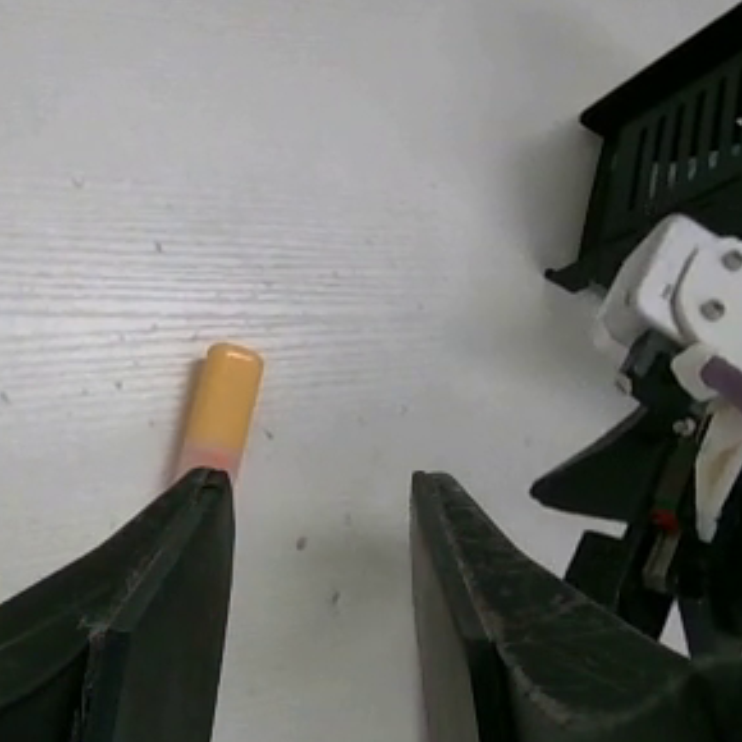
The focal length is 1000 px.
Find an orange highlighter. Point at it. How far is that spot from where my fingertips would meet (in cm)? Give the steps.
Where the fingertips would meet: at (318, 489), depth ≈ 14.9 cm
Orange highlighter: at (228, 379), depth ≈ 39.8 cm
Forward = object depth - fingertip depth = 39.8 - 14.9 = 24.9 cm
Right of the fingertips ≈ -4.5 cm
Down from the fingertips ≈ -1.6 cm
Total distance = sqrt(forward^2 + right^2 + down^2) = sqrt(24.9^2 + (-4.5)^2 + (-1.6)^2) = 25.4 cm
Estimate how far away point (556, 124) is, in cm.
53.0
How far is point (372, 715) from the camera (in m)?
0.41
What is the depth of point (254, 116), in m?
0.45
